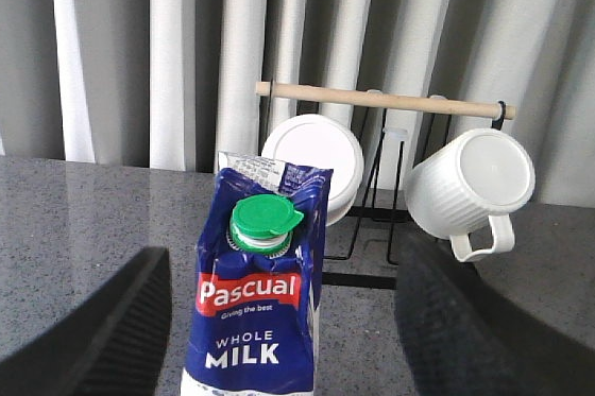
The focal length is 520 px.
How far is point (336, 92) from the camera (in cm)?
48.9
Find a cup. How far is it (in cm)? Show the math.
Position in the image: (464, 188)
Opposite edges: (443, 148), (513, 247)
Apparent size = √((513 - 443)² + (247 - 148)²) = 121 px
Real size ≈ 9.7 cm
Depth = focal length · real size / apparent size = 520 · 9.7 / 121 = 41.7 cm
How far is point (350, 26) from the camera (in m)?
0.598
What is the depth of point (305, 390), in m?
0.261
